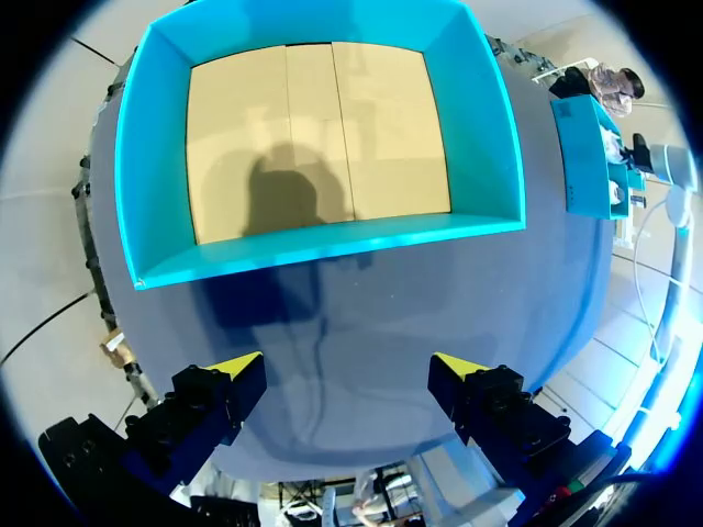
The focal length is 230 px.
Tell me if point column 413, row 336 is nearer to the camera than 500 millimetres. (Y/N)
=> Y
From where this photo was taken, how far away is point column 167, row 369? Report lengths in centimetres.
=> 29.7 centimetres
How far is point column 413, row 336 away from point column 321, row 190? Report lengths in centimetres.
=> 26.6 centimetres
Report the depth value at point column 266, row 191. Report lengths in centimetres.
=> 26.3 centimetres
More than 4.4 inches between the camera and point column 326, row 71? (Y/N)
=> Y
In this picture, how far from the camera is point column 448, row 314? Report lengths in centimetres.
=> 36.5 centimetres
